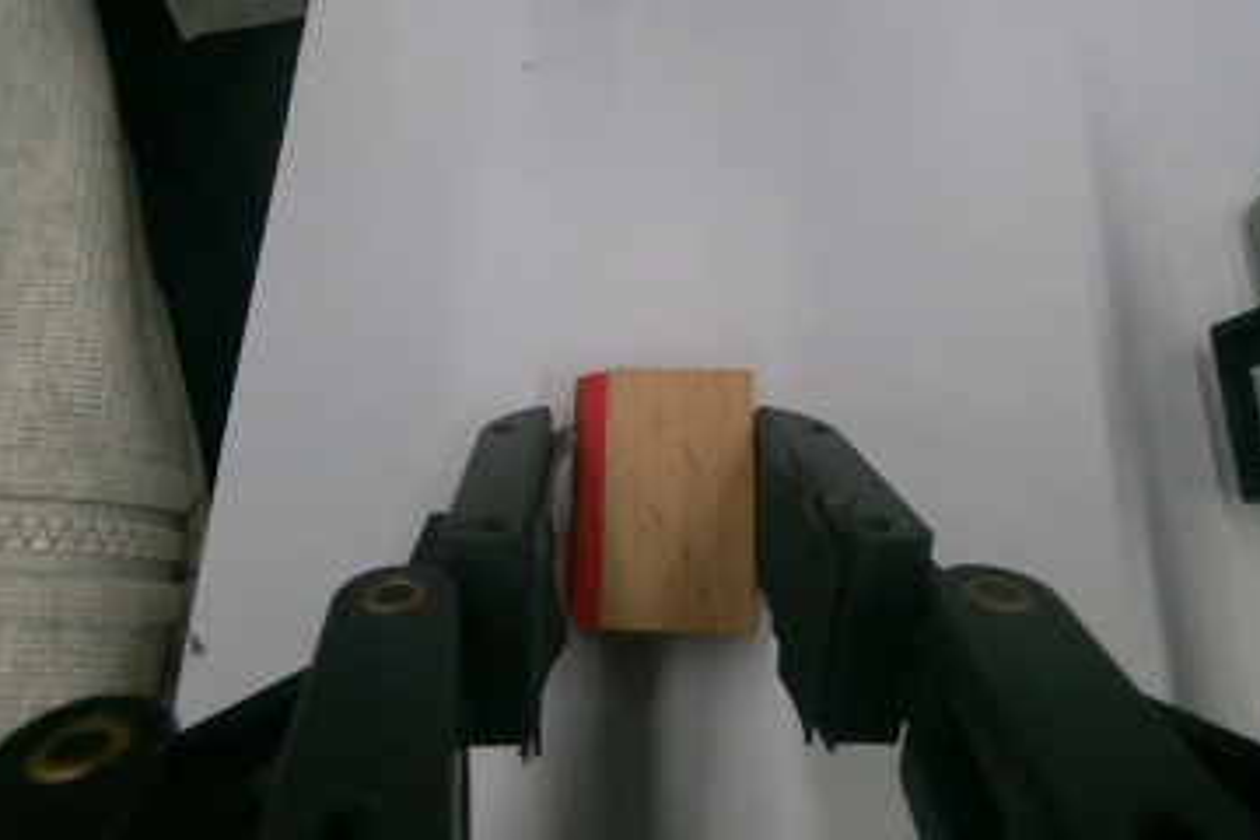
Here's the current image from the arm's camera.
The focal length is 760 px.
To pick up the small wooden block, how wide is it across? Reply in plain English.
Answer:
It measures about 0.020 metres.
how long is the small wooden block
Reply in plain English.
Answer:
0.029 metres end to end.
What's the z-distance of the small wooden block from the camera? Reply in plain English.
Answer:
Around 0.086 metres.
